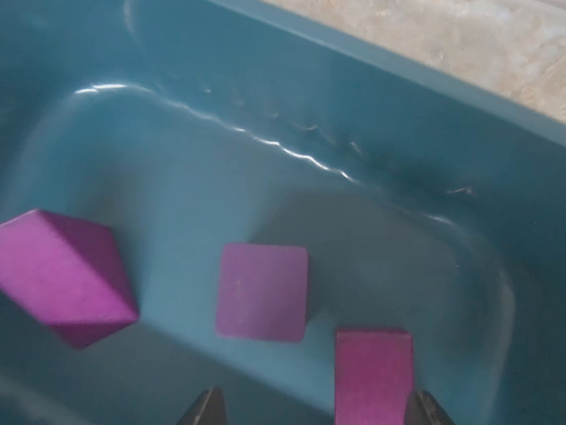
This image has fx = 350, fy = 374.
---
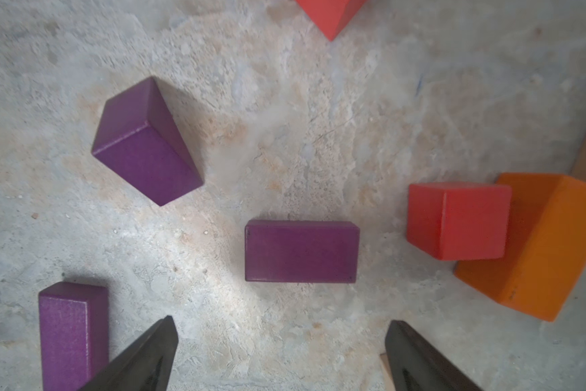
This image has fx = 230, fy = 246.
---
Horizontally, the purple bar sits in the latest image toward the left.
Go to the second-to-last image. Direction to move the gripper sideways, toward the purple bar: right.
